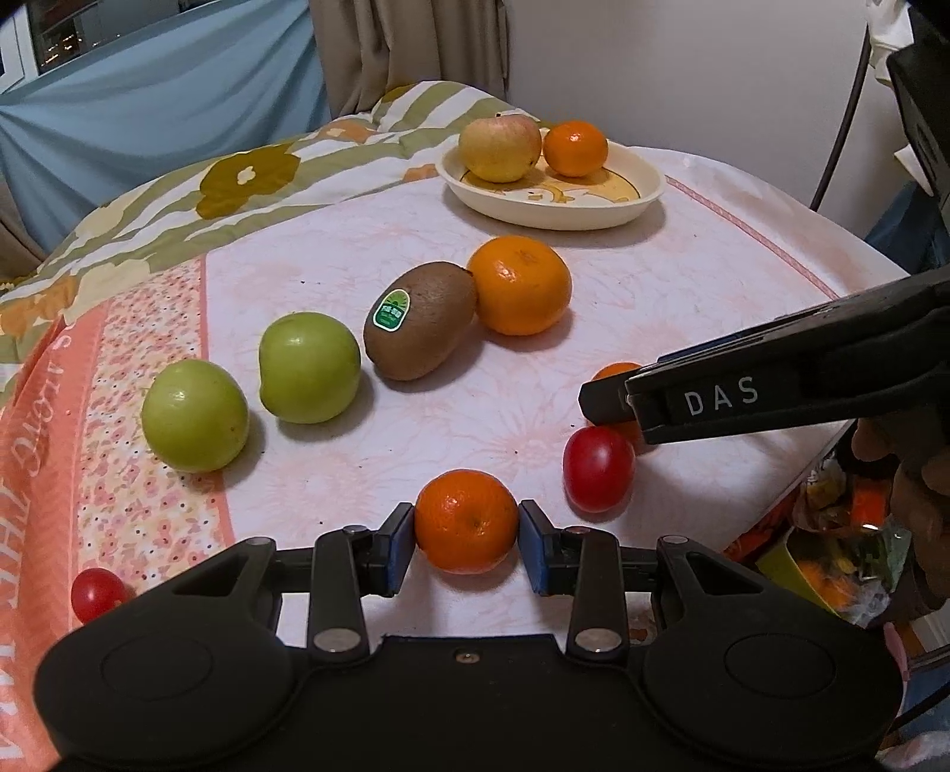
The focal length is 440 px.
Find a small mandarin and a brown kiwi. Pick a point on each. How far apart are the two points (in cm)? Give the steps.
Small mandarin: pixel (466, 520), depth: about 13.4 cm
Brown kiwi: pixel (422, 321), depth: about 20.1 cm
Gap in the image plane: about 7.8 cm
Depth gap = 20.1 - 13.4 = 6.7 cm
Total distance = sqrt(gap in the image plane^2 + depth gap^2) = sqrt(7.8^2 + 6.7^2) = 10.3 cm
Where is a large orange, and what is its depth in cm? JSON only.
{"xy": [520, 285], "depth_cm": 21.4}
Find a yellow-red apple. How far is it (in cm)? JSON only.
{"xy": [500, 149], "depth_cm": 32.0}
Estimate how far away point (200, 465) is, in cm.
17.6
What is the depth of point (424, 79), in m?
1.10
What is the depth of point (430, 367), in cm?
21.3
